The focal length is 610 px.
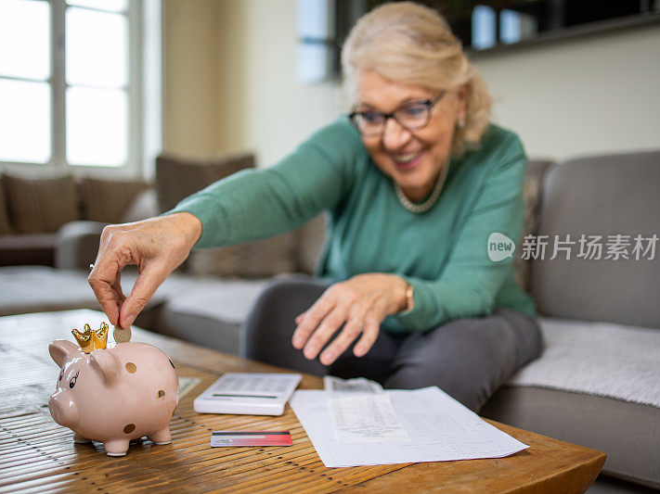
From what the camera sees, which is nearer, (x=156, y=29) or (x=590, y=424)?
(x=590, y=424)

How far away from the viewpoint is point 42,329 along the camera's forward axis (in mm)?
1127

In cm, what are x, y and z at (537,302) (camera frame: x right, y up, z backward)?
(50, -13, -148)

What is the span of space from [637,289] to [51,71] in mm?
1212

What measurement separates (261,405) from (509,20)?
5.67 ft

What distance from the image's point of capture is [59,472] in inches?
19.8

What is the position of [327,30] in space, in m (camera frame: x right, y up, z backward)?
(-0.01, 0.97, -2.74)

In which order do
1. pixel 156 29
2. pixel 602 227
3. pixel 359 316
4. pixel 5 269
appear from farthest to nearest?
pixel 156 29
pixel 5 269
pixel 602 227
pixel 359 316

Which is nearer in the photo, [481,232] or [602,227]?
[481,232]

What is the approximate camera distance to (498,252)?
104cm

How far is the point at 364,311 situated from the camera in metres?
0.80

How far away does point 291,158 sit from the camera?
1.10 metres

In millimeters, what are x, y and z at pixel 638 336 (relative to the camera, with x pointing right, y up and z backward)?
(583, -170, -1170)

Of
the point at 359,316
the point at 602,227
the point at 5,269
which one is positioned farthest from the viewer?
the point at 5,269

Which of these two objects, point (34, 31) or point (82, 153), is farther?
point (82, 153)

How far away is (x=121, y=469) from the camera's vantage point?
514mm

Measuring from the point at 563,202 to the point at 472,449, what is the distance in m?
1.03

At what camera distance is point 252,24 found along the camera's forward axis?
3.35 m

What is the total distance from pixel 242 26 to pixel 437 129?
2.61m

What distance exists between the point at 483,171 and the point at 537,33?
104cm

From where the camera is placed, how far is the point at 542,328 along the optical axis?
1291 millimetres

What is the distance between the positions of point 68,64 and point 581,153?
1458 mm

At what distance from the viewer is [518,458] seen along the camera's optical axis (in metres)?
0.56
